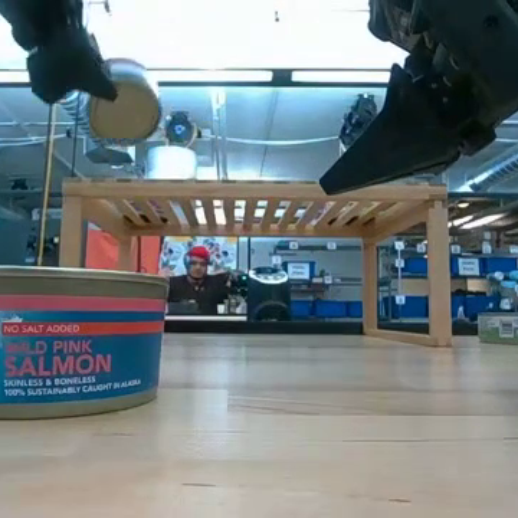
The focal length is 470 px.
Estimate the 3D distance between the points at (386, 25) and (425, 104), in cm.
8.1
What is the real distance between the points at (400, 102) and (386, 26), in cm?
6.8
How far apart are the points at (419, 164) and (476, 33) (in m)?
0.087
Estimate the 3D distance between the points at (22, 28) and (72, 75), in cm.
7.5
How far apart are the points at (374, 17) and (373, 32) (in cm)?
1.4
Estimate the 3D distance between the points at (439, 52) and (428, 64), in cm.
5.5
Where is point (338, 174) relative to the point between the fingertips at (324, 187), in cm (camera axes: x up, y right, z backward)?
0.6, 0.7, 1.0
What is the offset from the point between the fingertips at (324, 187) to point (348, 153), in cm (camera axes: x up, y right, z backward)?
1.9, 1.2, 1.5
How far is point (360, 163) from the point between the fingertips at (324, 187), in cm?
2.8
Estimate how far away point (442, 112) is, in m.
0.247
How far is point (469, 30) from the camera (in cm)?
19.2
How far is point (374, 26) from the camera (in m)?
0.308
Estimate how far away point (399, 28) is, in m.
0.289
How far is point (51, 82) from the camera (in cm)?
37.2
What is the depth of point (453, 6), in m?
0.194
